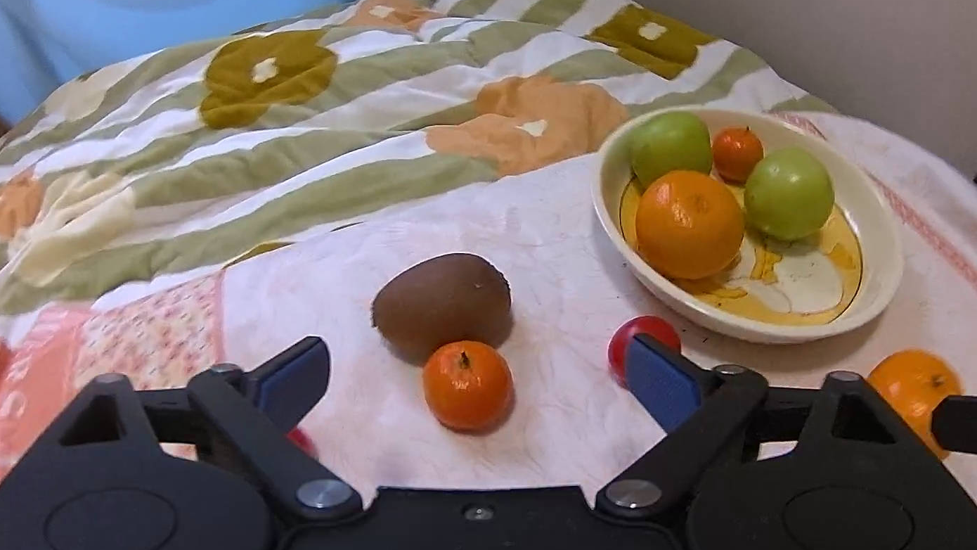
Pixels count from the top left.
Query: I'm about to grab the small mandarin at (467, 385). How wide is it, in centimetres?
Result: ~3.8 centimetres
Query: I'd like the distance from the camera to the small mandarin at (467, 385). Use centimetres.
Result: ~21.0 centimetres
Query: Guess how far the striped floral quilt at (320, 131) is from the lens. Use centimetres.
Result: ~72.5 centimetres
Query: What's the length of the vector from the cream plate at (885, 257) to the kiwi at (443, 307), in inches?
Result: ~10.1 inches
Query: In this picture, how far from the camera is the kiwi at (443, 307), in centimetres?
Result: ~23.6 centimetres
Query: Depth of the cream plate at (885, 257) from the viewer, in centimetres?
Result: ~24.0 centimetres
